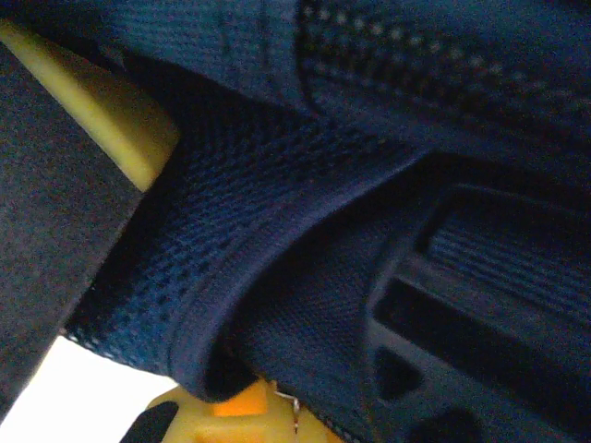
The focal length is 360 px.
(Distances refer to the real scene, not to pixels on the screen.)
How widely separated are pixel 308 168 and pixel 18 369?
0.156 ft

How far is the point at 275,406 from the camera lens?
0.207 ft

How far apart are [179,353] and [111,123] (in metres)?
0.04

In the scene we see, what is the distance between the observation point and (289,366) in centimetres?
5.5

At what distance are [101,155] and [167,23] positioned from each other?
0.079 feet

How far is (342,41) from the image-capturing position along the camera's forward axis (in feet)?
0.14

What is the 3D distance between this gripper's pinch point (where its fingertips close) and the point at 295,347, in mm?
42

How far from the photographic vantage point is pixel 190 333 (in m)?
0.05

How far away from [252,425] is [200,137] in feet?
0.16

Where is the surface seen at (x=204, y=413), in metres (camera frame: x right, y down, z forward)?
(-0.015, 0.032, 0.061)

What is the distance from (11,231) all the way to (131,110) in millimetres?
29

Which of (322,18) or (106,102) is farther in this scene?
(106,102)

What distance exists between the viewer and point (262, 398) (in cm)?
6.6

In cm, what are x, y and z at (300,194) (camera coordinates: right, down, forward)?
(0.1, -0.5, 5.6)

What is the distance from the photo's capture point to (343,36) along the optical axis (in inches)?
1.66

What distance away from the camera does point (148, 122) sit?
6.7cm

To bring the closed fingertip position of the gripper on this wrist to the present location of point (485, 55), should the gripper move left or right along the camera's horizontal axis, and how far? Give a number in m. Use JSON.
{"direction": "right", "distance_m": 0.020}

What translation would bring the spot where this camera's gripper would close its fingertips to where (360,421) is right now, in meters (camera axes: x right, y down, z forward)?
(0.009, -0.007, -0.041)

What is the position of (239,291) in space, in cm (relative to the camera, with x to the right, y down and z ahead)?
(-0.8, 1.0, 5.4)

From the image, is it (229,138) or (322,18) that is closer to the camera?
(322,18)

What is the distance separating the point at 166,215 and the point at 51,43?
0.03 metres

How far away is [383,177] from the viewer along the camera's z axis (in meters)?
0.05

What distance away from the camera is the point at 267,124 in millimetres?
62
